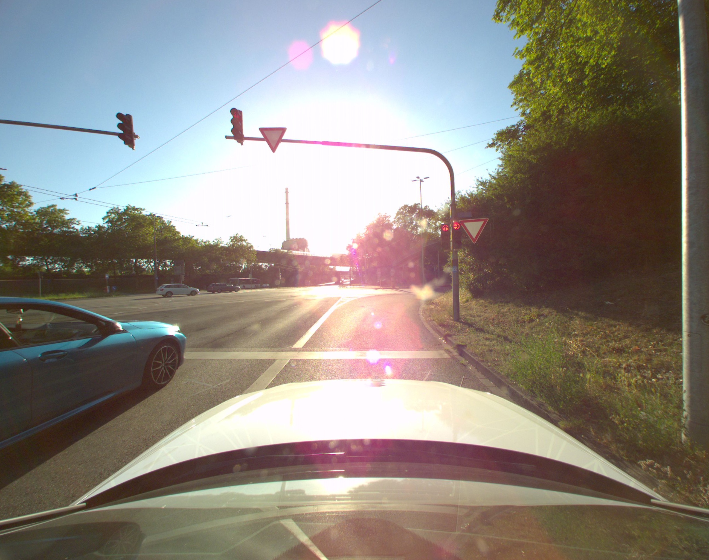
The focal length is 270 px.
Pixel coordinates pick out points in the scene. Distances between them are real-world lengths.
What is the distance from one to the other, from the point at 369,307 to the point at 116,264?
69.9 metres

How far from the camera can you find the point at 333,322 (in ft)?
30.2

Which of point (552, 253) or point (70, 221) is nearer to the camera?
point (552, 253)

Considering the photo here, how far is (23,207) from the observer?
109ft

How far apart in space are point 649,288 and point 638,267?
2161mm

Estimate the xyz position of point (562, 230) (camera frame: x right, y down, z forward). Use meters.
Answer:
(6.15, -1.43, 8.03)

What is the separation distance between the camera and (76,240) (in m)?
54.4

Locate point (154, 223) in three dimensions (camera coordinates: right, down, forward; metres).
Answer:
(-45.11, -11.98, 58.45)

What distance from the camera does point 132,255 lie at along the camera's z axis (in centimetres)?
5476

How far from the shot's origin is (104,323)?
3.14 meters

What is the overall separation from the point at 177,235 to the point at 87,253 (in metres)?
18.5

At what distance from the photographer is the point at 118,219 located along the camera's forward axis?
55811mm

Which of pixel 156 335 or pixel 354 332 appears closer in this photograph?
pixel 156 335

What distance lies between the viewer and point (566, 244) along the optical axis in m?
7.83

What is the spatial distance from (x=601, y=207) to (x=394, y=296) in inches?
556

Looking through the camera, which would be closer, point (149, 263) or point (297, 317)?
point (297, 317)

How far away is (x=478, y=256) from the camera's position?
10.7m

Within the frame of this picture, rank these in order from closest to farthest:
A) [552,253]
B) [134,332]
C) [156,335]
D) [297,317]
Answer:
[134,332] → [156,335] → [552,253] → [297,317]

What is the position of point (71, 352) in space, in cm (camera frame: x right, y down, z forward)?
(-279, 70, 257)

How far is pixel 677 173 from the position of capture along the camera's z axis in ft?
7.02

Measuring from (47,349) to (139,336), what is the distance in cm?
101

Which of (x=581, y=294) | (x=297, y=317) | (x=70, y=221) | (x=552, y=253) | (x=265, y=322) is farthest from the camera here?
(x=70, y=221)

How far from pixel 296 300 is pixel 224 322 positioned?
9.74m
